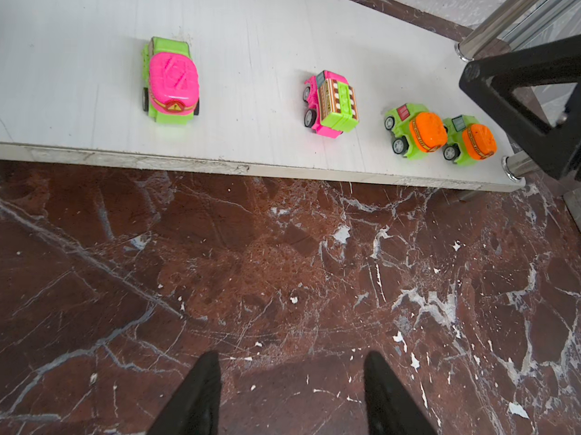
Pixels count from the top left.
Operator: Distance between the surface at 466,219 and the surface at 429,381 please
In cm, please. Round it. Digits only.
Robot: 19
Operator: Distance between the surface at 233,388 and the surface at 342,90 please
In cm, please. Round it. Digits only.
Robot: 21
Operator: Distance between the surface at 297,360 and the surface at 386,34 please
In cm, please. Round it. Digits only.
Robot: 32
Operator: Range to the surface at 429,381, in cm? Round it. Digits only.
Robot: 29
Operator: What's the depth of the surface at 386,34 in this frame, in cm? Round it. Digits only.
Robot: 33
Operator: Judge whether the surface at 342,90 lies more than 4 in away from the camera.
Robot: yes
